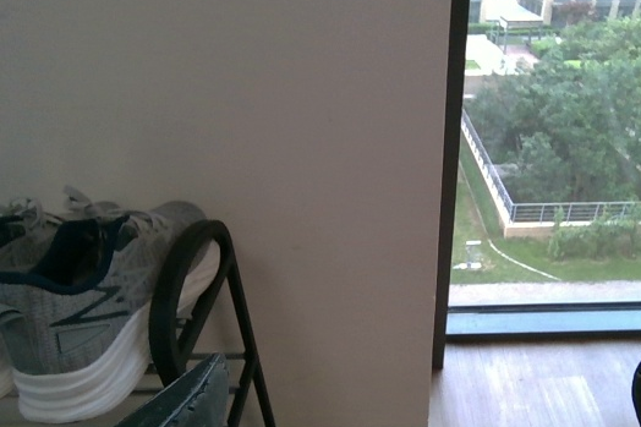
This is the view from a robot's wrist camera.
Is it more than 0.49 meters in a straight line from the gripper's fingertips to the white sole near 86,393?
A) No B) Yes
A
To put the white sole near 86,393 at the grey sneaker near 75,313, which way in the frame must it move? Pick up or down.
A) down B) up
B
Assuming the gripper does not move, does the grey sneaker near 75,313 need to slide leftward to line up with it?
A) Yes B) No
B
